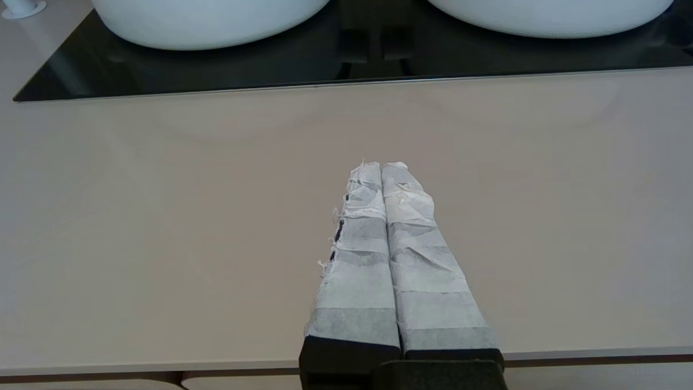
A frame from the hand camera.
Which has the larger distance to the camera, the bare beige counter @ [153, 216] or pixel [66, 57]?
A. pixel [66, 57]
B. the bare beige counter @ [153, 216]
A. pixel [66, 57]
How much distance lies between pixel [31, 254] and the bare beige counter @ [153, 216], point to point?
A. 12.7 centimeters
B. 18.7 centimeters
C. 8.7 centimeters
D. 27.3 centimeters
C. 8.7 centimeters
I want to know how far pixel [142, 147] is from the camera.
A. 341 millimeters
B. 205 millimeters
A. 341 millimeters
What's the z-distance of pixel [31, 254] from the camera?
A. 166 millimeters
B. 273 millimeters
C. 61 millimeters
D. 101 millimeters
B. 273 millimeters
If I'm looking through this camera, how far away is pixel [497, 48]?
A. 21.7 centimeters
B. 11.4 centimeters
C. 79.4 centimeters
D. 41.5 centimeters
D. 41.5 centimeters
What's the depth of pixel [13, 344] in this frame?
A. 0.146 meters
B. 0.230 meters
B. 0.230 meters
